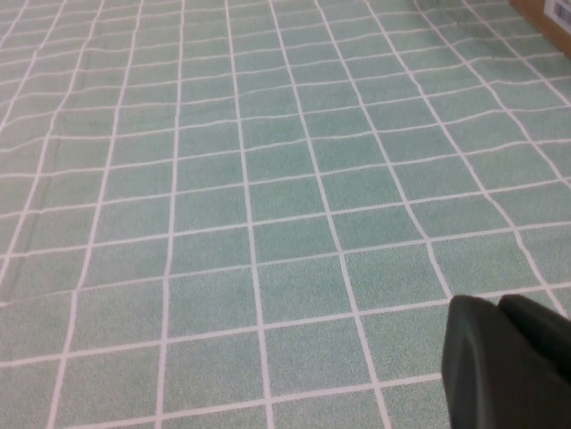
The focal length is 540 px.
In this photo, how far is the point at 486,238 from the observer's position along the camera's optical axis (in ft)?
0.86

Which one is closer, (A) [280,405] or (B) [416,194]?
(A) [280,405]

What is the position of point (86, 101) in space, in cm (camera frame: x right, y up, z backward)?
(-14.5, 8.9, -40.3)

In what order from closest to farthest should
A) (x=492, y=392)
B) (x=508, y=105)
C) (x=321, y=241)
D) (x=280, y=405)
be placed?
(x=492, y=392), (x=280, y=405), (x=321, y=241), (x=508, y=105)

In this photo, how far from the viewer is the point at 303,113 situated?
365 millimetres

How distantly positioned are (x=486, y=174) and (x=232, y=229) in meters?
0.14

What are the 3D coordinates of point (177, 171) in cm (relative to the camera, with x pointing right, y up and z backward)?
(-6.4, 3.1, -32.8)

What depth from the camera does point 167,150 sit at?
34.6 centimetres

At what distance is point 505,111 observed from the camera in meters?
0.34

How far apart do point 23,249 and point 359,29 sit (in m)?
0.32

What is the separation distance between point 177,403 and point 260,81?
0.851 ft

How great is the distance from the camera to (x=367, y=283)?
24.9 centimetres

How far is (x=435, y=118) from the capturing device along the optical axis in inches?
13.57

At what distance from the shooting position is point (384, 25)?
17.89 inches

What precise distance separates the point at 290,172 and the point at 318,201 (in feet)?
0.11

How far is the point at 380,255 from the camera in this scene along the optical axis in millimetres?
262

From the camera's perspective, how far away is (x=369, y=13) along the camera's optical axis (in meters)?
0.47

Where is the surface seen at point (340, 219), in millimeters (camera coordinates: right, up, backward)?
(31, 1, -283)

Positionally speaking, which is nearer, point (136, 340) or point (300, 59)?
point (136, 340)

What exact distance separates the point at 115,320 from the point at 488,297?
167mm

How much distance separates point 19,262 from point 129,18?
0.32 m

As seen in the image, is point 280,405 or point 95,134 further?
point 95,134

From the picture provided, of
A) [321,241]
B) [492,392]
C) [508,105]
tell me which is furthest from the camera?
[508,105]
